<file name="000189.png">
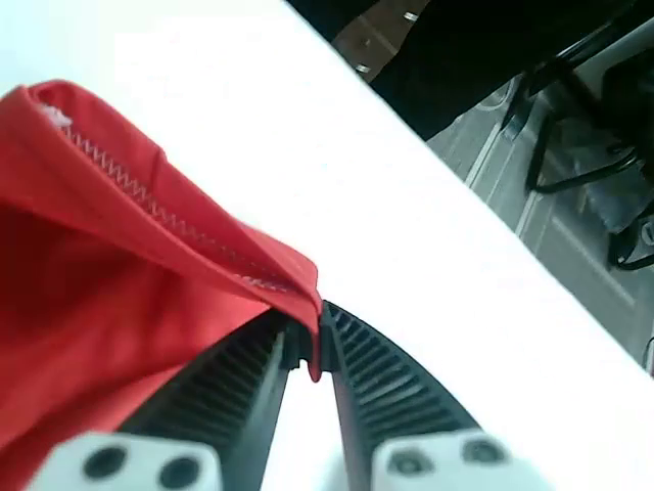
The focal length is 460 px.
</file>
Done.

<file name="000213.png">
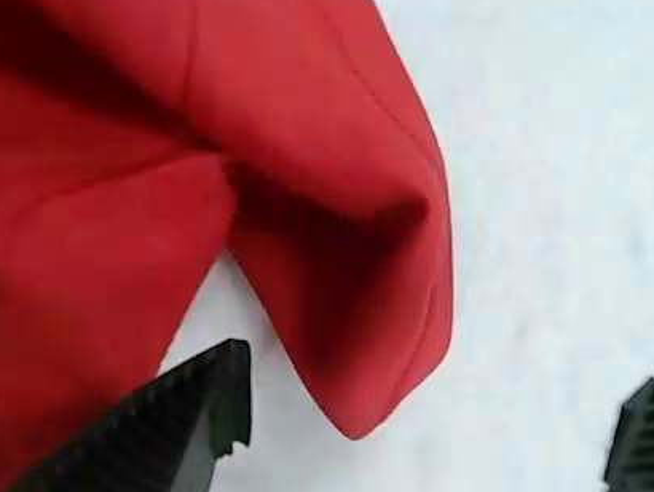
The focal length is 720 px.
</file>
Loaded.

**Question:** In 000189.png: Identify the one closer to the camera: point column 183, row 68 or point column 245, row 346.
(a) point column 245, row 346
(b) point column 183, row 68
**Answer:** (a) point column 245, row 346

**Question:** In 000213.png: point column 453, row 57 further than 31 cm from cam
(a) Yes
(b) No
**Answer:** (b) No

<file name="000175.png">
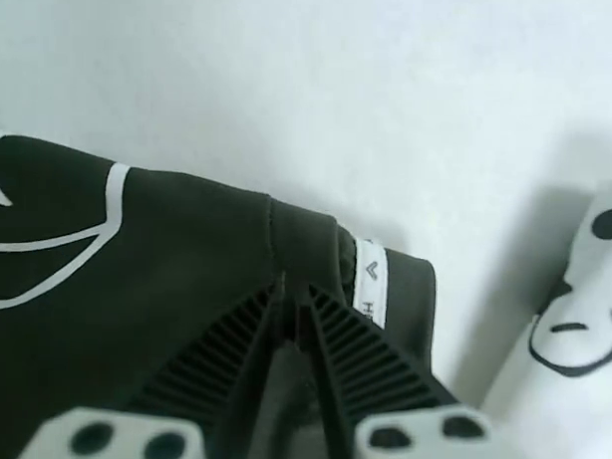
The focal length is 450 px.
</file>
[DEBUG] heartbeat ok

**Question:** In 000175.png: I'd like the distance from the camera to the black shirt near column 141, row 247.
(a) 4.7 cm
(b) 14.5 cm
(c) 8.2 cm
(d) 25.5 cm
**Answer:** (b) 14.5 cm

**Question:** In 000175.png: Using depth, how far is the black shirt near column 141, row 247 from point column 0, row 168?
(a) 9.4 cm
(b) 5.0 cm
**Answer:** (b) 5.0 cm

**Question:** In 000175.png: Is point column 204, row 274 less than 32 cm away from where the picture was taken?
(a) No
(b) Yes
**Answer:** (b) Yes

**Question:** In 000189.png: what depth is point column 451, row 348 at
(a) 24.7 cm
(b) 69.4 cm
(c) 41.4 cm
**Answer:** (a) 24.7 cm

